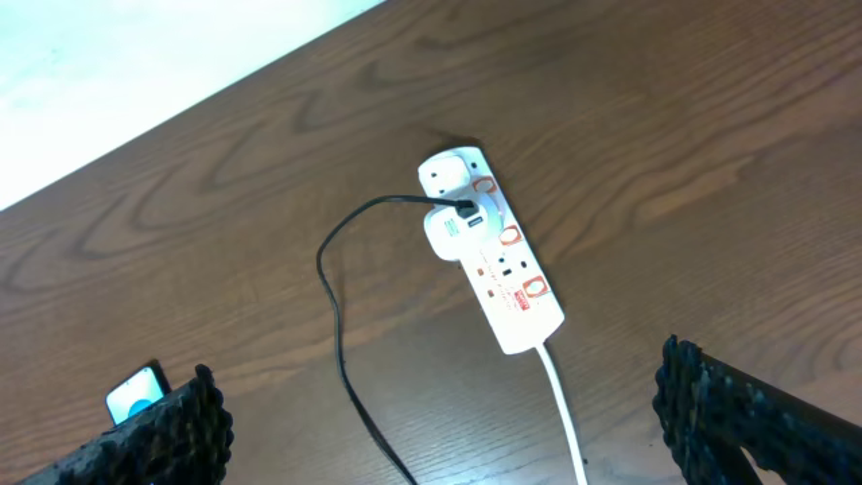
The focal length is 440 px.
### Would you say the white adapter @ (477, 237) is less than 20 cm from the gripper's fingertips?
no

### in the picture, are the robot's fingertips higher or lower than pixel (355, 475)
higher

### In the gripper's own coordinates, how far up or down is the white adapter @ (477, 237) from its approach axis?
down 8.9 cm

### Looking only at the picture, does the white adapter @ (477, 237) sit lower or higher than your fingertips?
higher

